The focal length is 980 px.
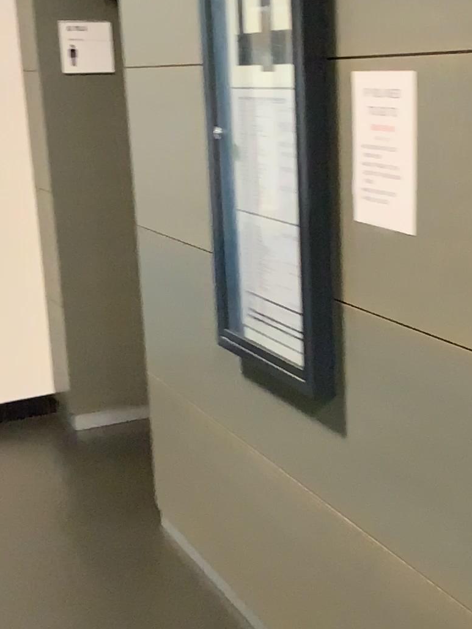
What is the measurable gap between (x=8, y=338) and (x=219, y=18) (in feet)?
8.18

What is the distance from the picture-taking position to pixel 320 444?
2282 mm

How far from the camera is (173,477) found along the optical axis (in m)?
3.24

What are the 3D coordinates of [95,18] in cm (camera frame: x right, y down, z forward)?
(-56, -119, 395)

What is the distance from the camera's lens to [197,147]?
266 cm

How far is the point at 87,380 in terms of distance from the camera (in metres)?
4.56

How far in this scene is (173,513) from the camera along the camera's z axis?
3.30 metres

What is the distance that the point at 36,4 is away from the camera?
4093mm

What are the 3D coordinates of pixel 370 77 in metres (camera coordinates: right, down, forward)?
(0.26, -0.45, 1.84)

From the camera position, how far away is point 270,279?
239cm

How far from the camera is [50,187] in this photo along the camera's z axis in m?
4.25

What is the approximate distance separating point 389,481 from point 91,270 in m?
2.62

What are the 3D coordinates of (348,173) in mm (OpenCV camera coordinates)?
(228, -285, 1971)

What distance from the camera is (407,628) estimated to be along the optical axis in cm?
203
